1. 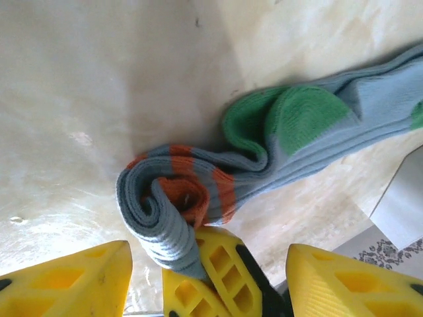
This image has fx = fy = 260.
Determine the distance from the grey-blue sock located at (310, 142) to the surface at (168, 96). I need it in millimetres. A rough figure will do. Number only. 88
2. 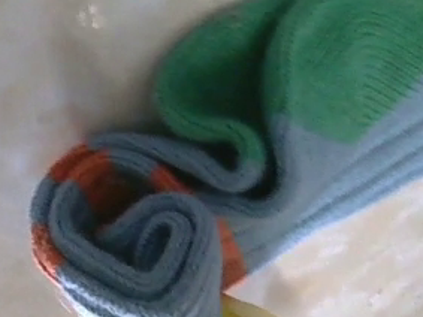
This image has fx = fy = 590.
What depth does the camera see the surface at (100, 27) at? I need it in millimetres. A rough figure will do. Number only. 100
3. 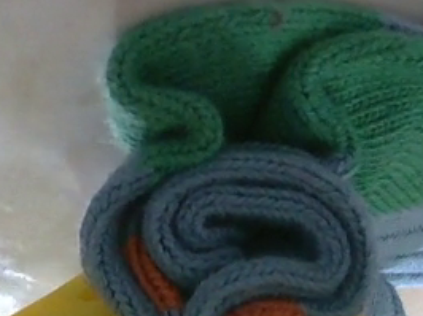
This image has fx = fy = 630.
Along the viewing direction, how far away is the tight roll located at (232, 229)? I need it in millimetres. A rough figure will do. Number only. 80
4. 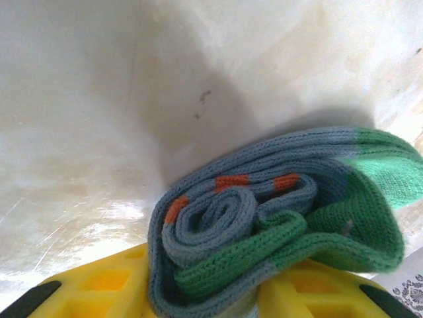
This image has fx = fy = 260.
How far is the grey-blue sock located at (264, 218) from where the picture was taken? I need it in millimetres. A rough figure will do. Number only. 69
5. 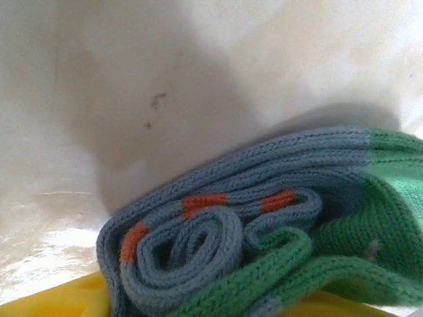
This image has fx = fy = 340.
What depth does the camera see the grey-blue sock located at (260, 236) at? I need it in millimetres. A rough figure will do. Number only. 72
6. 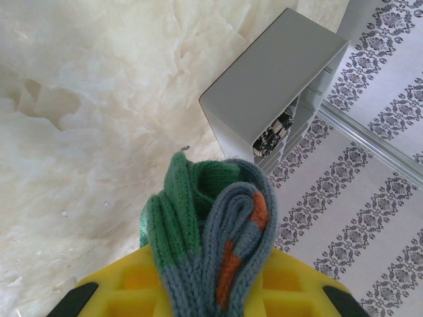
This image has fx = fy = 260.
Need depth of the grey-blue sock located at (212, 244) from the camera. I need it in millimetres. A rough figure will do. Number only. 65
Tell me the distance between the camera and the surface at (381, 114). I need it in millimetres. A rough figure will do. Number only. 653
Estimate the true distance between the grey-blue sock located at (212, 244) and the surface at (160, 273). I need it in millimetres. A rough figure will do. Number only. 14
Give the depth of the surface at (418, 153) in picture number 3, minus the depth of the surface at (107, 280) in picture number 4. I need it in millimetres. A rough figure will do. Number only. 21
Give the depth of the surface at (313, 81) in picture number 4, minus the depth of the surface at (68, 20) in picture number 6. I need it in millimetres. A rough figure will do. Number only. -55
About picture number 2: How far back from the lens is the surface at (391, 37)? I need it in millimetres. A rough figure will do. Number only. 125
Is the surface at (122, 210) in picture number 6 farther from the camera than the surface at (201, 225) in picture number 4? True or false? True.
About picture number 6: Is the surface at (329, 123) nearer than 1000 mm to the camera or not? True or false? True.
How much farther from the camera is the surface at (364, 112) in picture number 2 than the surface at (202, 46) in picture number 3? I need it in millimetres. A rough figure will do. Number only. 60
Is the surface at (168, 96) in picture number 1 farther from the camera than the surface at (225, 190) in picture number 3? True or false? True.
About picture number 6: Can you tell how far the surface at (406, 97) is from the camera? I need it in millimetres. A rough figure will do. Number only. 558
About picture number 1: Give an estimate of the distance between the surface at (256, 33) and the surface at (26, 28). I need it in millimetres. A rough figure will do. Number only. 72
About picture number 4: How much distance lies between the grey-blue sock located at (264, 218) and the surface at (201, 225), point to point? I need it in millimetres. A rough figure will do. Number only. 19
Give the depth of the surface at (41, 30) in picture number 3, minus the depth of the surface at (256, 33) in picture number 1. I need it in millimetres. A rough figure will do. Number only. -30
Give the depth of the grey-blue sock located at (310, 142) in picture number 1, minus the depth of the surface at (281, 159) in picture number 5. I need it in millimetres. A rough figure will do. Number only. 66
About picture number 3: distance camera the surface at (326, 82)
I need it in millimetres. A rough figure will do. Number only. 79
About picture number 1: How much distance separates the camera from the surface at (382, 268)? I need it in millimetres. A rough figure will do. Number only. 72
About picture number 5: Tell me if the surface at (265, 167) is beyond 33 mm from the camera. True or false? True.
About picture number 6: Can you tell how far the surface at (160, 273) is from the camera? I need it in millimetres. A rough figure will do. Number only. 63
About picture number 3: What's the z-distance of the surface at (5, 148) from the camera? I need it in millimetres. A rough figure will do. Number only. 78
